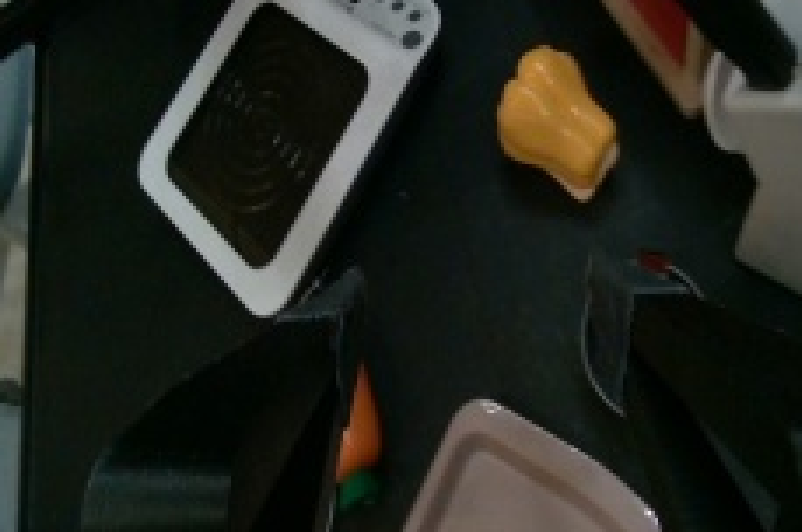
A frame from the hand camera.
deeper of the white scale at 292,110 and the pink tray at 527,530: The white scale
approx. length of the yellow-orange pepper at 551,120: 6.6cm
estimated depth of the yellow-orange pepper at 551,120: 28.0cm
